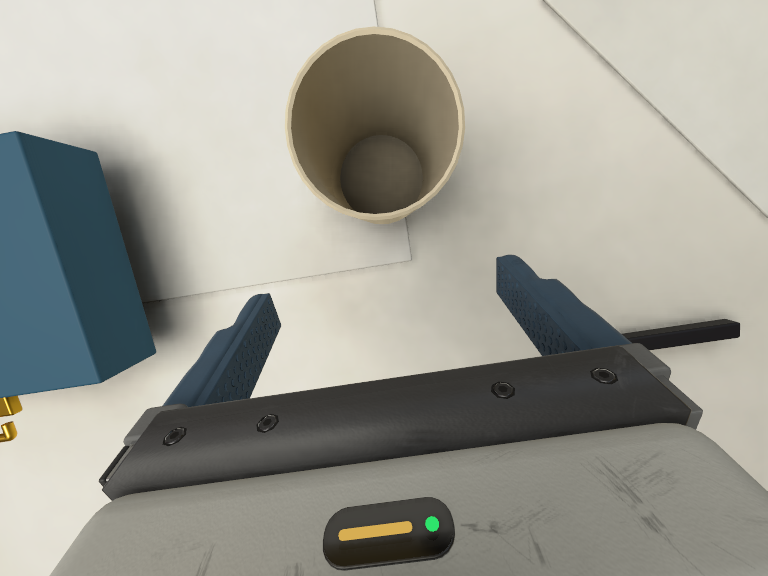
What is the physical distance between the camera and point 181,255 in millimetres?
281

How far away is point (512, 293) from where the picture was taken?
0.461 feet

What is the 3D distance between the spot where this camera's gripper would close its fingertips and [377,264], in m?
0.119

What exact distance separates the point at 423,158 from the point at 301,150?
121 mm

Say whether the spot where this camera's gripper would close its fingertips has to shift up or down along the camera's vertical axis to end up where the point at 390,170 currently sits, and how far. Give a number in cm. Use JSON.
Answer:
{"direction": "up", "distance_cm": 9.7}

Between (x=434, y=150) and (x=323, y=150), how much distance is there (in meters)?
0.066

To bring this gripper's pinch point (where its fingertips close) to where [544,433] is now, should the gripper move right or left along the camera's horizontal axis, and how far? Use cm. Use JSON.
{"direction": "right", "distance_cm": 2.9}

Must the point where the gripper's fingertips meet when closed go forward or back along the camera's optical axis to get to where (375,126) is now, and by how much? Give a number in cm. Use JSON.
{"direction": "forward", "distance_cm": 7.3}

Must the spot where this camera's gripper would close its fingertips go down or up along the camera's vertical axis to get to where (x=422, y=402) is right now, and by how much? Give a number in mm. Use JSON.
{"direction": "down", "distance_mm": 22}

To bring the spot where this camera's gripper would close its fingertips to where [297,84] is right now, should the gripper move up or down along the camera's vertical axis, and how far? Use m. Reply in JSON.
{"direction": "up", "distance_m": 0.082}

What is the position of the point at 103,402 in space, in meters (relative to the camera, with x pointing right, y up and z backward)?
(-0.266, -0.108, -0.310)

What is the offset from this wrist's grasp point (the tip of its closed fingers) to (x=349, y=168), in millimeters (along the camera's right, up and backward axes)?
(-28, 99, -100)

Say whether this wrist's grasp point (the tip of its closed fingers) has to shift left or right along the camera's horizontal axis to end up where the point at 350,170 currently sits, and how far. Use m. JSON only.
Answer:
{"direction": "left", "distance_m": 0.027}

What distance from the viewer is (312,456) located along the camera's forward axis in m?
0.062

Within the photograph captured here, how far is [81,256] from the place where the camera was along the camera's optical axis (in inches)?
8.57

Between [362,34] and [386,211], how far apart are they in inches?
5.89

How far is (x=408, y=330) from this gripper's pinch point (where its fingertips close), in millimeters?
137

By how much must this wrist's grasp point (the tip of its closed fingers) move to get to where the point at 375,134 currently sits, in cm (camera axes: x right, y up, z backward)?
(-0.7, 12.2, -9.3)

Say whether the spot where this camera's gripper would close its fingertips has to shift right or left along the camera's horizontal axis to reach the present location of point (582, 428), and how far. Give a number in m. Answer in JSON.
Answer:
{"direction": "right", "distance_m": 0.035}

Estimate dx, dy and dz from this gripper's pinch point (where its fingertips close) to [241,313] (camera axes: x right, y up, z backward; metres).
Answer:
(-0.064, -0.009, 0.018)
